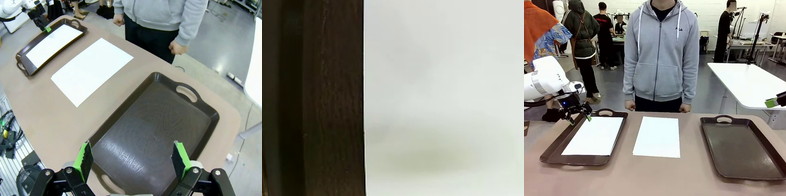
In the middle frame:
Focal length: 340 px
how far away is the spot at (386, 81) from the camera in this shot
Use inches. It's about 6.8in away.
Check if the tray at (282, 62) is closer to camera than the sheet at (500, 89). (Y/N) Y
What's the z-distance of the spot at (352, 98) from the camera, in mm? About 175mm from the camera.
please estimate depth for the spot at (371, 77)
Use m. Roughly 0.172m from the viewpoint.
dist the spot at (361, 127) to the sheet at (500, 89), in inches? approx 3.1in
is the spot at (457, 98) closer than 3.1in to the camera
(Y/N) N
